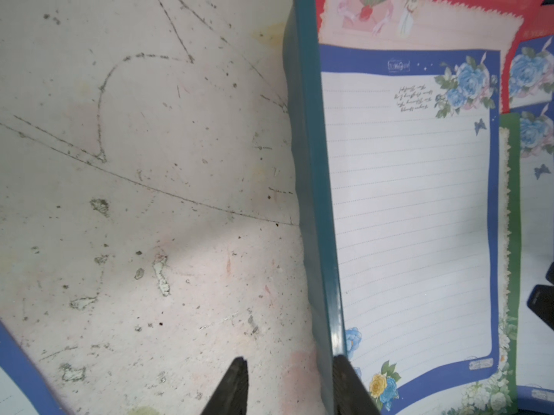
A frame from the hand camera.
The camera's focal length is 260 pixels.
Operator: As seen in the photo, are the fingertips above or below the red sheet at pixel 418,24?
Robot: below
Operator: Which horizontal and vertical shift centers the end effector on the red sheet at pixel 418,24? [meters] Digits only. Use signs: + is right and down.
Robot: [+0.083, -0.121]
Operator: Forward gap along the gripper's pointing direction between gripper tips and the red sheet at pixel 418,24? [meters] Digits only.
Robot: 0.142
